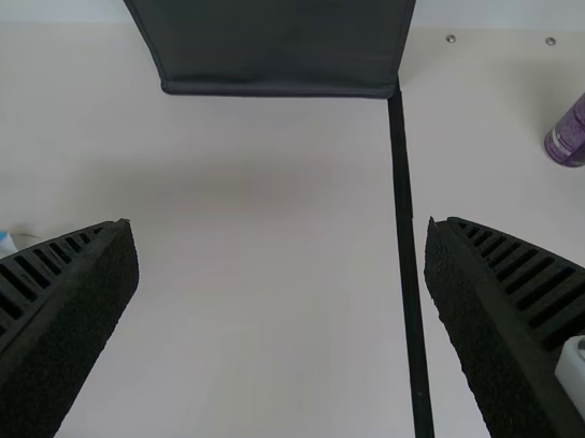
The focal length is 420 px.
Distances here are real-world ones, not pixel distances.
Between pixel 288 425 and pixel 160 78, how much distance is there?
16.72 inches

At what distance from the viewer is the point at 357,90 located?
0.528 metres

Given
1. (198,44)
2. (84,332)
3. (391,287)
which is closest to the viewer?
(84,332)

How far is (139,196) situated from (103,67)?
0.209 meters

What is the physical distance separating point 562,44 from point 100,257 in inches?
26.73

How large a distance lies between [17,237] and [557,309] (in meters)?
0.530

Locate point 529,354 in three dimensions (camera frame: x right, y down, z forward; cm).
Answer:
(3.9, 2.2, 6.7)

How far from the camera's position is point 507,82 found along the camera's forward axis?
0.539m

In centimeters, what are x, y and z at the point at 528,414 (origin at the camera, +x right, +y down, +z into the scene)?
(3.6, 3.0, 6.3)

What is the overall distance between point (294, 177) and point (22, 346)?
1.403 ft

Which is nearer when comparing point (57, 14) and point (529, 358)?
point (529, 358)

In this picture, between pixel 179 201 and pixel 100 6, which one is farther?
pixel 100 6

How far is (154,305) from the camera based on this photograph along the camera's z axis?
43.9 centimetres

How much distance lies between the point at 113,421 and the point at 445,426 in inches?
12.01

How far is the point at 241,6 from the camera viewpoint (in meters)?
0.426

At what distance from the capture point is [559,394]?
60 millimetres

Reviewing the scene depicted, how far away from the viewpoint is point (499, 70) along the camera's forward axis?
547 mm

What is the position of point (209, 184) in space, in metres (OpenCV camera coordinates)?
(-0.096, -0.041, 0.492)

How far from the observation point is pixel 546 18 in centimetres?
55.8

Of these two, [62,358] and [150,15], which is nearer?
[62,358]

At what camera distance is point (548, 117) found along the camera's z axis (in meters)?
0.515

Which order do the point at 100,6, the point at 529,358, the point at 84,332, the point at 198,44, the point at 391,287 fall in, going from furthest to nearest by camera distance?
1. the point at 100,6
2. the point at 198,44
3. the point at 391,287
4. the point at 84,332
5. the point at 529,358

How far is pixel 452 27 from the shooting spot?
580mm
